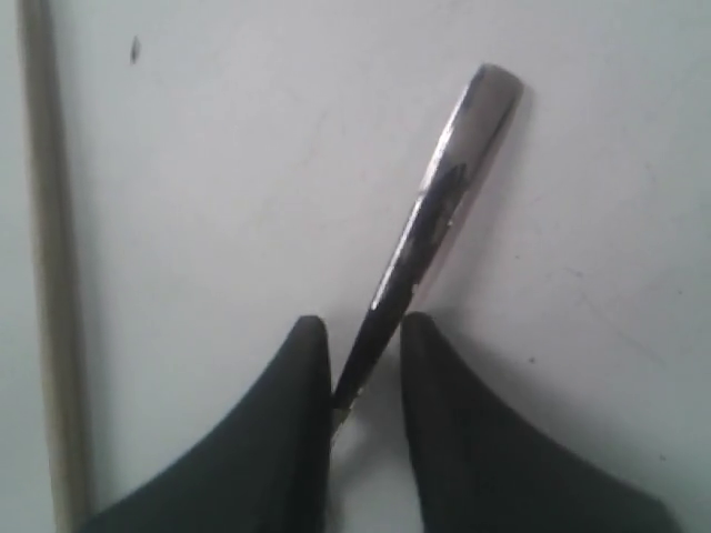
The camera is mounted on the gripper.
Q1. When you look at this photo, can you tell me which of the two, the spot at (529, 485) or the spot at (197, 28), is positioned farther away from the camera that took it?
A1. spot at (197, 28)

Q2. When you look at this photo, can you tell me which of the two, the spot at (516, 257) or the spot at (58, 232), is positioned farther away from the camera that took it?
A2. spot at (58, 232)

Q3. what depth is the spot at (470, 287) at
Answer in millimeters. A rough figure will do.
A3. 128

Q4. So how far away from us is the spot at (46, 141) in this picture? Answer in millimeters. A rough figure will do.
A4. 144

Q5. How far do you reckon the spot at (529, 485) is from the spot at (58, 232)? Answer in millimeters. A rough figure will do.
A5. 132

